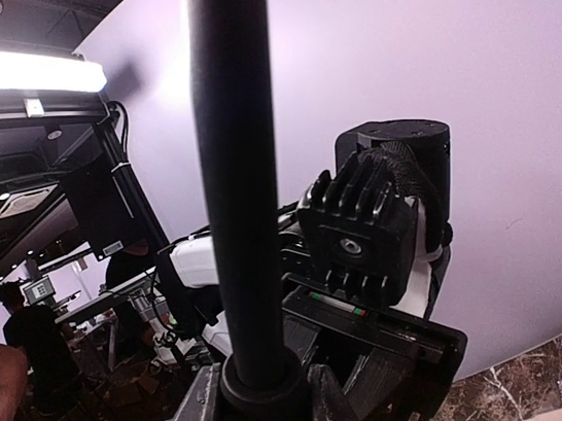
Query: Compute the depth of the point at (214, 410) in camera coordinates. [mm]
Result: 72
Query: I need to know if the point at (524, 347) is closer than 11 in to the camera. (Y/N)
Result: N.
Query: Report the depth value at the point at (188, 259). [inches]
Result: 15.7
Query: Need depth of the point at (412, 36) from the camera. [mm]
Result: 475
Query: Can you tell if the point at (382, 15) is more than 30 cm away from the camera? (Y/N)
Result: Y.
